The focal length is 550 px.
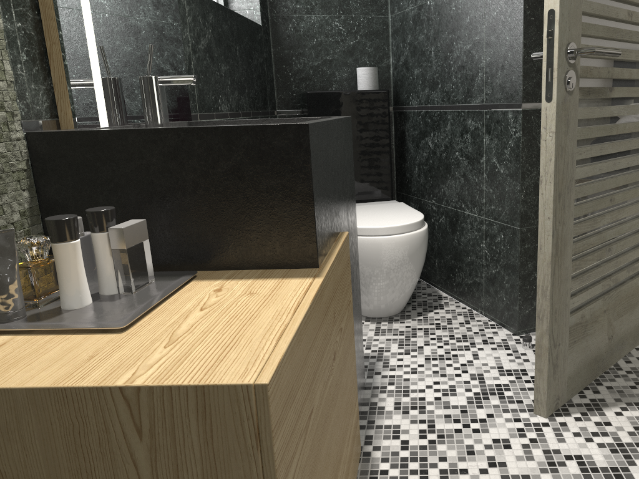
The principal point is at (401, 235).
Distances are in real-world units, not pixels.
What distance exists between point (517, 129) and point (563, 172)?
690 millimetres

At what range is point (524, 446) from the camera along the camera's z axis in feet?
5.78

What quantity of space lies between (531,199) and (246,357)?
6.17 feet

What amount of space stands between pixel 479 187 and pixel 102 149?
1858 mm

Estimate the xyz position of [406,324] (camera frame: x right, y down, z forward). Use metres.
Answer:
(0.03, 0.45, 2.78)

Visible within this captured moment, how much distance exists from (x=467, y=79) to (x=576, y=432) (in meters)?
1.69

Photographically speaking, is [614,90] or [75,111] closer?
[75,111]

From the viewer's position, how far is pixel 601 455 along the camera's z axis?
170 centimetres

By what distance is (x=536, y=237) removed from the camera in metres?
2.52

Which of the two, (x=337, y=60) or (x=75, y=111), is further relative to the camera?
(x=337, y=60)

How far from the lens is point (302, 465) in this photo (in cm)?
91

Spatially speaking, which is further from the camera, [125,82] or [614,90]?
[614,90]

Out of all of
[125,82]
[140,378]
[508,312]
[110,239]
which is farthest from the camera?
[508,312]

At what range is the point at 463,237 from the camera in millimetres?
2928

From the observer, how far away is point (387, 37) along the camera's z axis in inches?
135

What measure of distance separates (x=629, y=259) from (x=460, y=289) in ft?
3.35

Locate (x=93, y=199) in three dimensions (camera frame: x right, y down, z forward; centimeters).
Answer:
(-68, -8, 121)

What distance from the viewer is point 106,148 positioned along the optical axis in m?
1.18

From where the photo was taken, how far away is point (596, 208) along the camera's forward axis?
1954 millimetres

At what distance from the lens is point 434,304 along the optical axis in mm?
3032

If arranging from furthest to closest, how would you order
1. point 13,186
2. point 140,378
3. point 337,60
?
point 337,60 > point 13,186 > point 140,378

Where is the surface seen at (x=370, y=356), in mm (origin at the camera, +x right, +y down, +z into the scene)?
(-138, 539, 2429)

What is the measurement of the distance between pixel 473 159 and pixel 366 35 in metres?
1.22
